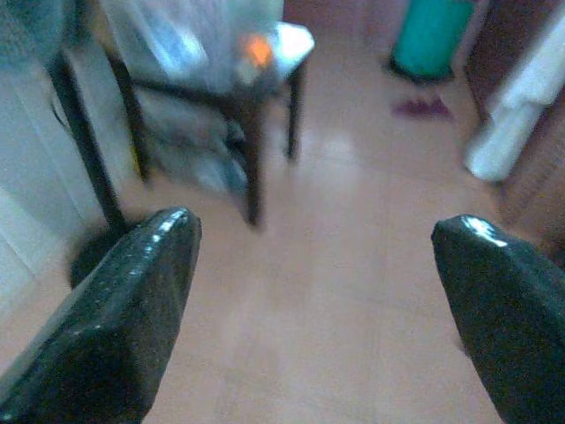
Q: Camera distance of the white cloth at [521, 105]?
[A] 0.546 m
[B] 0.153 m
[C] 0.289 m
[D] 1.030 m
A: D
Q: What's the depth to the point at [7, 159]?
[A] 1.045 m
[B] 1.499 m
[C] 0.508 m
[D] 0.729 m
A: D
Q: Looking at this photo, is the point at [365, 407] farther from the camera than the point at [160, 303]?
[A] No
[B] Yes
A: B
Q: Estimate the distance from the camera to the point at [153, 61].
[A] 1.147 m
[B] 0.744 m
A: B
